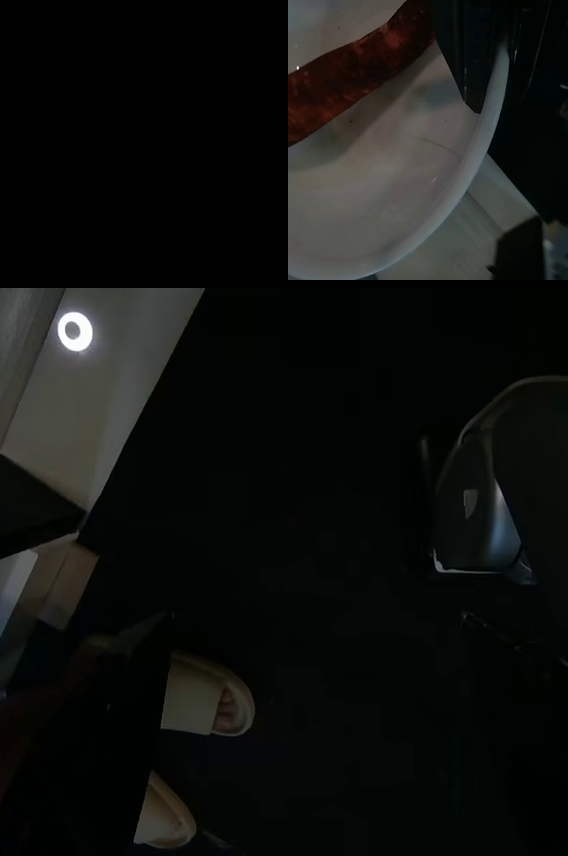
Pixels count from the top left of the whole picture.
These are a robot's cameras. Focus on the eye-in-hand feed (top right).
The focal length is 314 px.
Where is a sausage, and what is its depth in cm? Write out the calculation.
Pixel: (320, 103)
Endpoints: (319, 57), (350, 107)
Apparent span = √((350 − 319)² + (107 − 57)²) = 59 px
Actual span ≈ 2.5 cm
Depth = focal length × actual span / apparent span = 314 × 2.5 / 59 = 13.3 cm
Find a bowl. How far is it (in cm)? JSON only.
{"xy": [366, 185], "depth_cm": 14.2}
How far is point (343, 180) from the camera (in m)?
0.147
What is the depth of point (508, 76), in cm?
8.0
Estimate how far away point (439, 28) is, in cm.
6.9
